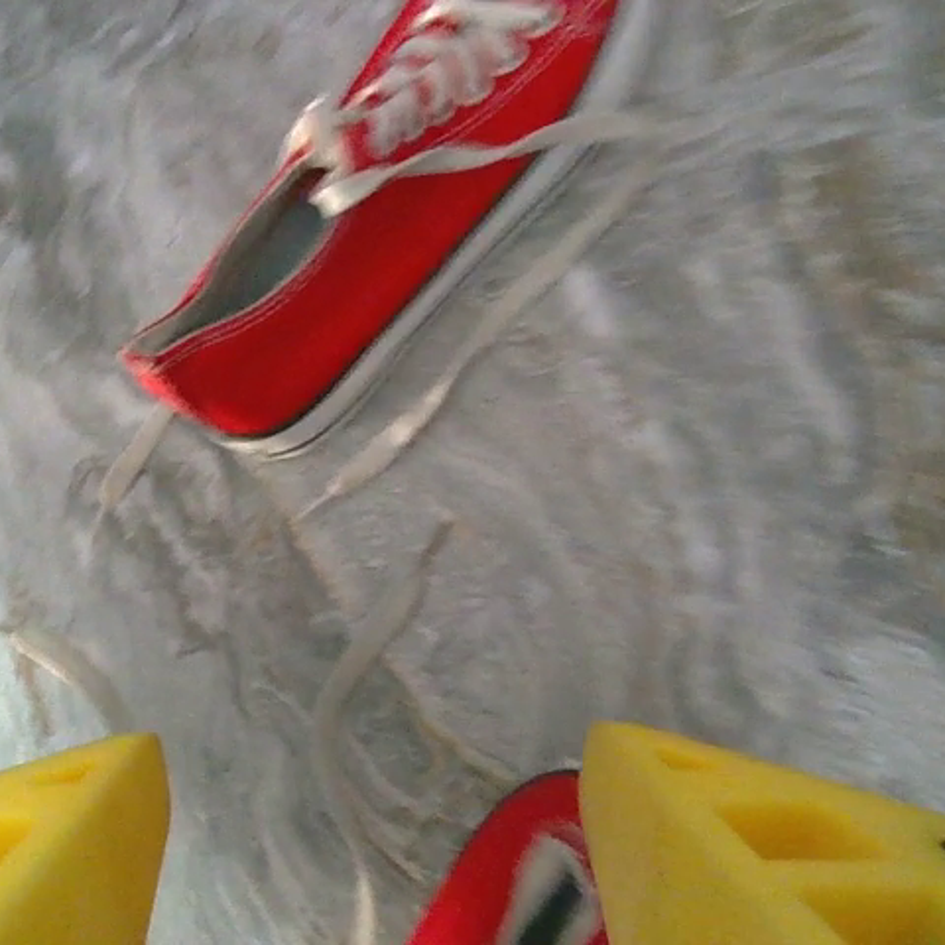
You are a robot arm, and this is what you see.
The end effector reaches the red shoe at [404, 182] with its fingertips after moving 12 mm right, 52 mm up and 193 mm forward.
